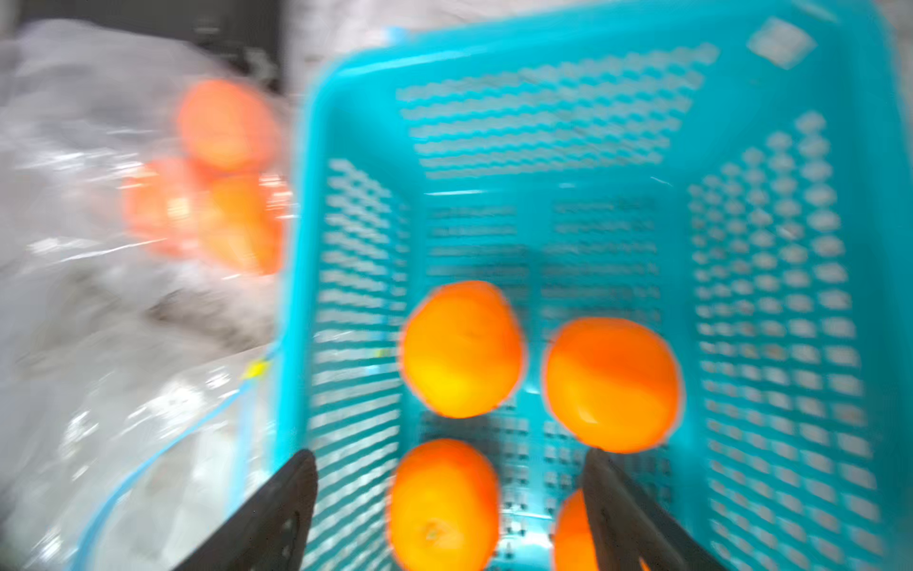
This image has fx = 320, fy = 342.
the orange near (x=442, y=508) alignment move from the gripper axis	Left 0.2 in, down 4.1 in.
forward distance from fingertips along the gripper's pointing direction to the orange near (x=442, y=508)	1.9 in.
